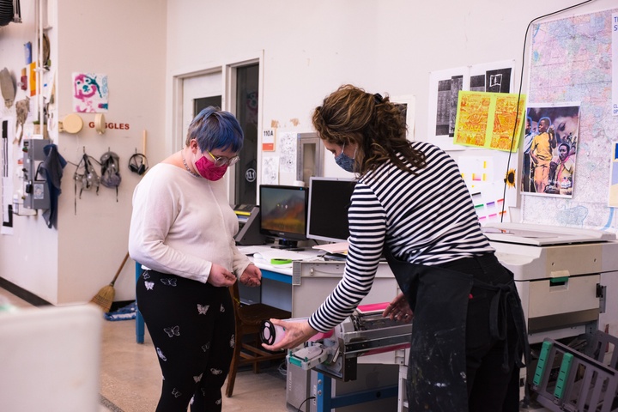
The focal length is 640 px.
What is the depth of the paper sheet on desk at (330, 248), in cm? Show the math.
Edges: (312, 247), (348, 247)
Physical size ≈ 19.0 cm
Apparent size = 348 − 312 = 36 px
Depth = focal length × physical size ÷ apparent size = 640 × 19.0 ÷ 36 = 337.8 cm
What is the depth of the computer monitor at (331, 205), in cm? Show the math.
Edges: (331, 177), (331, 241)
Physical size ≈ 35.9 cm
Apparent size = 241 − 177 = 64 px
Depth = focal length × physical size ÷ apparent size = 640 × 35.9 ÷ 64 = 359.0 cm
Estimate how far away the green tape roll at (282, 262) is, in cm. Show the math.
Edges: (270, 261), (292, 261)
Physical size ≈ 11.6 cm
Apparent size = 292 − 270 = 22 px
Depth = focal length × physical size ÷ apparent size = 640 × 11.6 ÷ 22 = 337.5 cm
